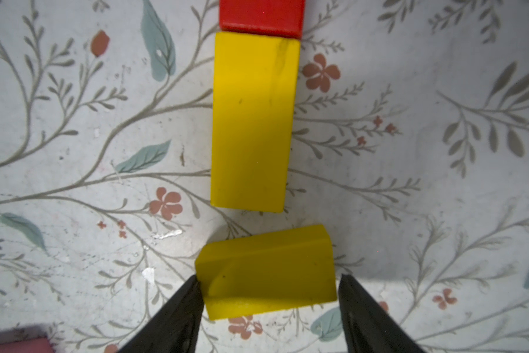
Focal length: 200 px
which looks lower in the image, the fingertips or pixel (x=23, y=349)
In the image, pixel (x=23, y=349) appears lower than the fingertips.
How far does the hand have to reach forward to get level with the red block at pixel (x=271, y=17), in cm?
Close to 2.0 cm.
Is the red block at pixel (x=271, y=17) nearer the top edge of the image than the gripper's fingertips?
Yes.
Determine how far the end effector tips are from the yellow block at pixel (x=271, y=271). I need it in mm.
That's about 16 mm.
